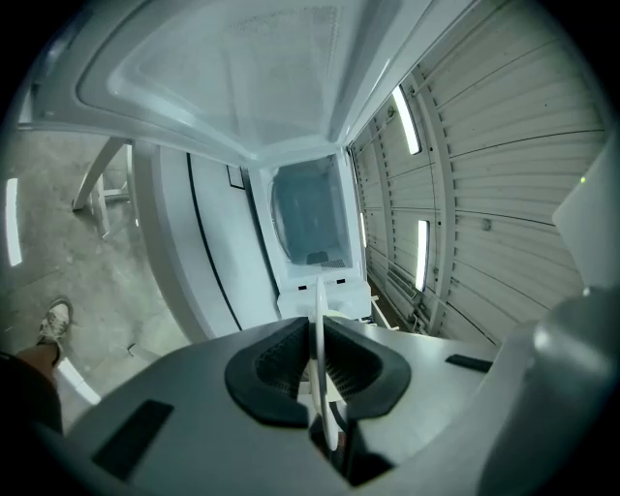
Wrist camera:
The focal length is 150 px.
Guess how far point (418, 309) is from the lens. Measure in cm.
Approx. 255.0 cm

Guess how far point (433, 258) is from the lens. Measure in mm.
Approx. 2177 mm

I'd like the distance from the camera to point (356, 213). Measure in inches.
Approx. 12.9 in

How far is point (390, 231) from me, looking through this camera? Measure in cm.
Approx. 357.0 cm

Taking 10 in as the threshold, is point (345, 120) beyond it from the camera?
No

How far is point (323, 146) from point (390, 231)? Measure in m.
Approx. 3.910 m

